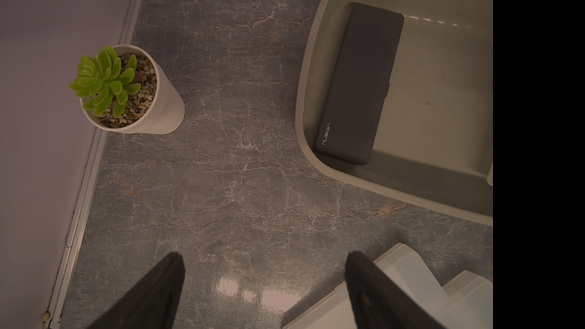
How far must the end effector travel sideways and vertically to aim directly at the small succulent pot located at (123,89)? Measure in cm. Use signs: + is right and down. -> (-14.1, -4.9)
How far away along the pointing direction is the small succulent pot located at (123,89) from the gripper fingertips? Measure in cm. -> 14.6
